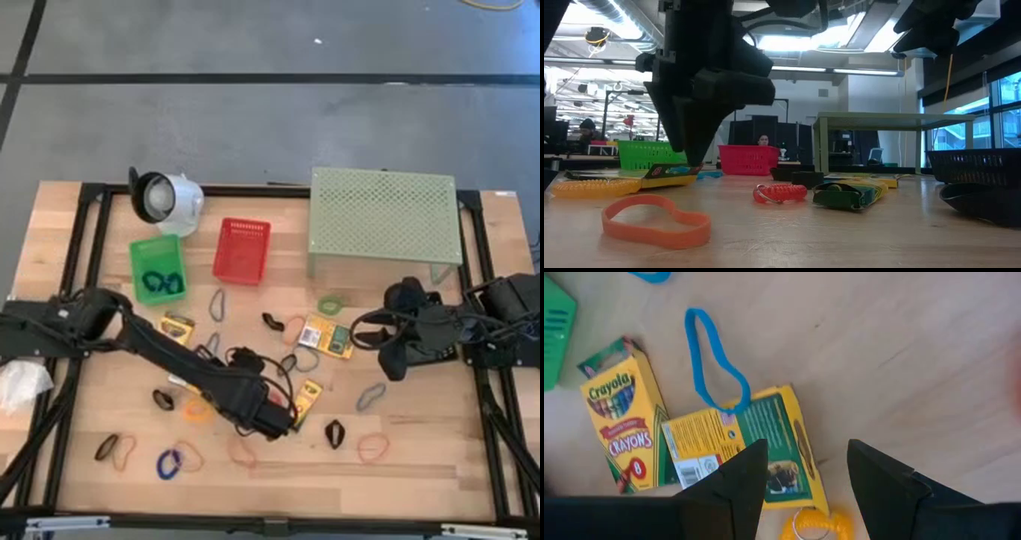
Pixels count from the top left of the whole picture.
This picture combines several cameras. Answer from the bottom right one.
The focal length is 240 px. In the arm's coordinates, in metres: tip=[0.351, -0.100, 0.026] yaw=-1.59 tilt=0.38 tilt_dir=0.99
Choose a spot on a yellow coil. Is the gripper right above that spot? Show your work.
Yellow coil: at (813, 524)
Going straight down, the gripper lands at: (820, 432)
Offset right in the picture ≈ -0.003 m
Offset up in the picture ≈ -0.057 m
Picture right, in the arm's axes = (cos(yaw), sin(yaw)) = (cos(-1.59), sin(-1.59)) = (-0.019, -1.000)
Picture up, in the arm's axes = (-sin(yaw), cos(yaw)) = (1.000, -0.019)
Move = offset right × picture right + offset up × picture up = -0.003 × (-0.019, -1.000) + (-0.057) × (1.000, -0.019) = (-0.057, 0.004) m
Goal = tip + move = (0.351, -0.100) + (-0.057, 0.004) = (0.294, -0.096) m
Length of the move = √((-0.057)² + 0.004²) = 0.057 m
Lined up (within 0.02 m)? 0.057 ≥ 0.02, so no
